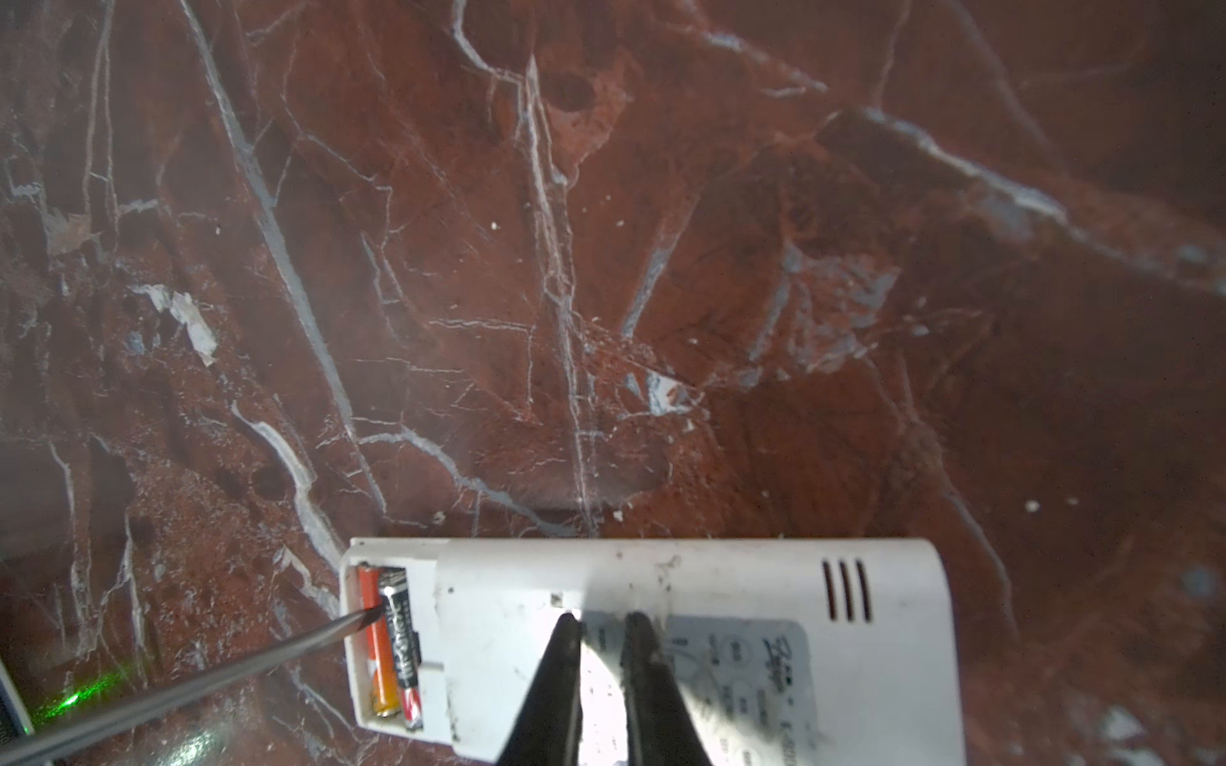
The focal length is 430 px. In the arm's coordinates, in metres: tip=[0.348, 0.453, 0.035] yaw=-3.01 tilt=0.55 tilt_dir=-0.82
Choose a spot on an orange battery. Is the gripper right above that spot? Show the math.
Orange battery: pixel (385, 692)
Spot straight below the gripper: (599, 620)
Offset right in the picture ≈ -0.068 m
Offset up in the picture ≈ -0.035 m
Picture right, in the arm's axes = (cos(yaw), sin(yaw)) = (cos(-3.01), sin(-3.01)) = (-0.991, -0.131)
Picture up, in the arm's axes = (-sin(yaw), cos(yaw)) = (0.131, -0.991)
Move = offset right * picture right + offset up * picture up = -0.068 * (-0.991, -0.131) + (-0.035) * (0.131, -0.991) = (0.063, 0.044) m
New position = tip + move = (0.348, 0.453) + (0.063, 0.044) = (0.411, 0.497) m
Length of the move = sqrt(0.063^2 + 0.044^2) = 0.077 m
Lined up (within 0.02 m)? 0.077 >= 0.02, so no
